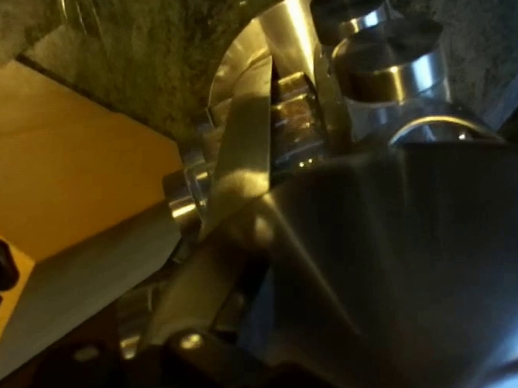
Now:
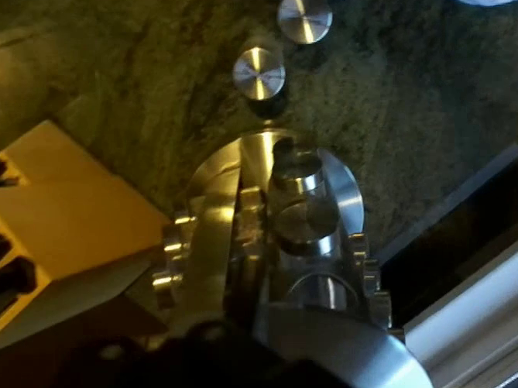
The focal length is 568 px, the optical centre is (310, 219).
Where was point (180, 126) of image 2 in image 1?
[178, 25]
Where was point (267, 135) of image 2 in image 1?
[294, 2]
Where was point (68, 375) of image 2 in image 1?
on the gripper
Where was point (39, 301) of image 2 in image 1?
[35, 294]
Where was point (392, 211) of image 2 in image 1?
[484, 73]
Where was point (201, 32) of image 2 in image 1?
out of view
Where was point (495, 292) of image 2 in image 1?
out of view
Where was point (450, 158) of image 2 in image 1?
out of view
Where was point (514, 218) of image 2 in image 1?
out of view
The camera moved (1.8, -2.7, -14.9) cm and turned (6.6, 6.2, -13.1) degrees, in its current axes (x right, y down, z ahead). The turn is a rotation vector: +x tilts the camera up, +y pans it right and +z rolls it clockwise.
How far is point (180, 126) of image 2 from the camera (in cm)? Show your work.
Match in image 1: (178, 25)
Lens distortion: small
With the camera's turn undone = (178, 25) rotated by (-6.6, -6.2, 13.1) degrees = (158, 60)
Parallax in y = 60 − 126 = -66 px
Pixels from centre = 60 − 219 = -159 px
Depth = (focal length × move down − pixels from centre × move ahead) ÷ parallax = (568 × (-2.7) − (-159) × (-14.9)) ÷ (-66) = (-1533.6 − 2369.1) ÷ (-66) = -3902.7 ÷ (-66) = 59.1 cm
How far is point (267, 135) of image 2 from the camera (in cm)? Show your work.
Match in image 1: (294, 2)
Lens distortion: small
With the camera's turn undone = (294, 2) rotated by (-6.6, -6.2, 13.1) degrees = (275, 68)
Parallax in y = 68 − 135 = -67 px
Pixels from centre = 68 − 219 = -151 px
Depth = (focal length × move down − pixels from centre × move ahead) ÷ parallax = (568 × (-2.7) − (-151) × (-14.9)) ÷ (-67) = (-1533.6 − 2249.9) ÷ (-67) = -3783.5 ÷ (-67) = 56.5 cm
